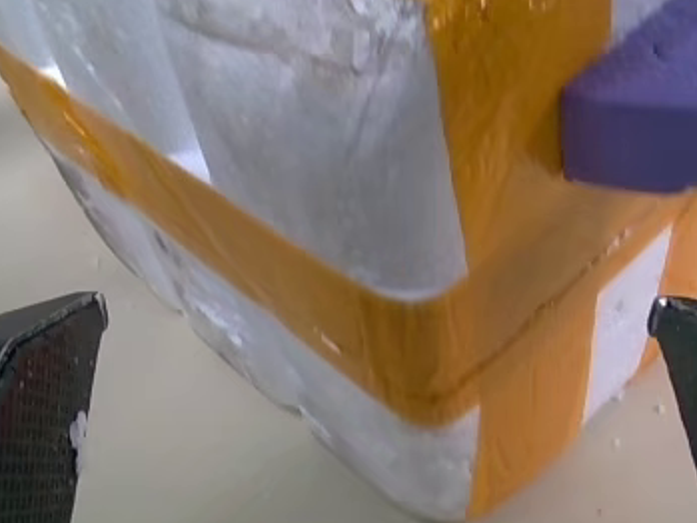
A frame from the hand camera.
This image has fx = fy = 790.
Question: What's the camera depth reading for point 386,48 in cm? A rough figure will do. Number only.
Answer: 10

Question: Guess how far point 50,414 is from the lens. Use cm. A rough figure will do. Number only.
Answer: 8

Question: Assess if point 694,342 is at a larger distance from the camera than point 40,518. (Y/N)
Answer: Y

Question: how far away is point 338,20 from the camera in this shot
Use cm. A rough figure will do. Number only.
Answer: 10

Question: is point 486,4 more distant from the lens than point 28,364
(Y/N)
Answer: Y

